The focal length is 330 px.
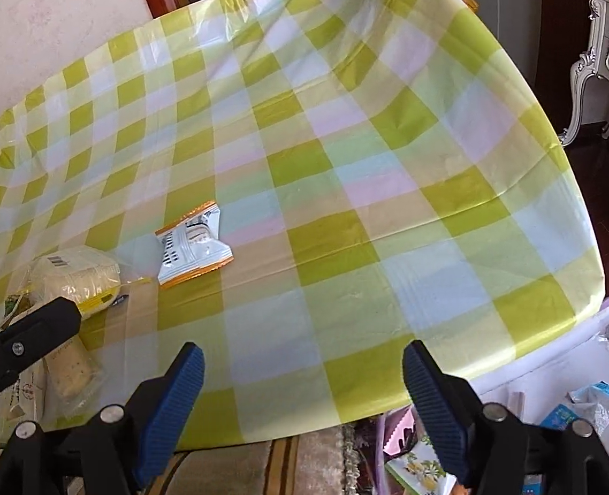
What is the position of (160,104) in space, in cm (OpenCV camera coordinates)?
(-23.4, -23.6, 46.7)

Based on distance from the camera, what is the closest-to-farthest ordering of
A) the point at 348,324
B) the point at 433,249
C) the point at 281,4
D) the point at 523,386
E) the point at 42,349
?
the point at 42,349
the point at 348,324
the point at 433,249
the point at 523,386
the point at 281,4

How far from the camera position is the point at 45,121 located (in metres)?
0.469

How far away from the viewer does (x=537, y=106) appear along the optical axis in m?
0.195

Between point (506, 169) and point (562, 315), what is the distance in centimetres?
12.2

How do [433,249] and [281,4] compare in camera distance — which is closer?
[433,249]

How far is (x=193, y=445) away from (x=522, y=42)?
2.070 meters

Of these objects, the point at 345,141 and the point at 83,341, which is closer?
the point at 83,341

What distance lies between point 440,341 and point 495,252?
80 millimetres

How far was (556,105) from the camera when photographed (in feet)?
3.639

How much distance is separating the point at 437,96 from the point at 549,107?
4.890 ft

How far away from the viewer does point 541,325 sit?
16.6 cm

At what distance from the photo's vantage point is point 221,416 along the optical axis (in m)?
0.174

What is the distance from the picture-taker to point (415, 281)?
206 millimetres

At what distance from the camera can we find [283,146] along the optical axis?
33.4 cm

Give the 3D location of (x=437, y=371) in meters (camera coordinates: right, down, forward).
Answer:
(0.040, 0.037, 0.089)

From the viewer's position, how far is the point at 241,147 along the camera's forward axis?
35.3cm
